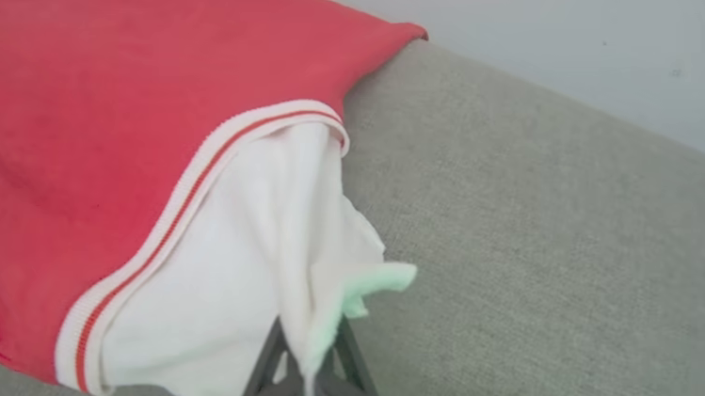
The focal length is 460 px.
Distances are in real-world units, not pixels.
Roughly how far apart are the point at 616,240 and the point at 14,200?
29.7cm

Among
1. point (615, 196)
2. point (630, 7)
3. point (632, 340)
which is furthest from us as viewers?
point (630, 7)

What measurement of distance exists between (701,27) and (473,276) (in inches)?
13.08

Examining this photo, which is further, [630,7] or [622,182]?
[630,7]

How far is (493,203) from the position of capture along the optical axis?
26.1cm

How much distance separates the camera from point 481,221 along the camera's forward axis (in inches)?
9.93

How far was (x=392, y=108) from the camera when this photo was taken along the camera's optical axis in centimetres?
29.1

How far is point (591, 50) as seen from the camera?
45.5 cm

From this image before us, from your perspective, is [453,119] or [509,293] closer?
[509,293]

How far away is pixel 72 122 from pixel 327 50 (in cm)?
13.9

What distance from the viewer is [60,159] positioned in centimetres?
18.8

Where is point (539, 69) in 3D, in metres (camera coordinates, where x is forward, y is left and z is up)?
(0.484, -0.179, 0.123)

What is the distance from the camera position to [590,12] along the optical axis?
431 millimetres

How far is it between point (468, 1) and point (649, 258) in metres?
0.295

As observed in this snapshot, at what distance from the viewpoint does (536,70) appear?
1.596ft

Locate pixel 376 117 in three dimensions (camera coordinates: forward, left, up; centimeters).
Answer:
(28.4, -1.3, 4.7)

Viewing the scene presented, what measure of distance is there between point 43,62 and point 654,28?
0.455 meters

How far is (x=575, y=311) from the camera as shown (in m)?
0.232

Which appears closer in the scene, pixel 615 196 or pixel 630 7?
pixel 615 196

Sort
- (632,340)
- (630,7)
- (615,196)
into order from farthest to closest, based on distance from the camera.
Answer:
(630,7) > (615,196) > (632,340)

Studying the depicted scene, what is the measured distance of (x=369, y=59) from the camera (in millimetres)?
293

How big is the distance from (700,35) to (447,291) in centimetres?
35.0

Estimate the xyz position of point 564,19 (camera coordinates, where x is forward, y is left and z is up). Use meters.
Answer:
(0.442, -0.184, 0.156)
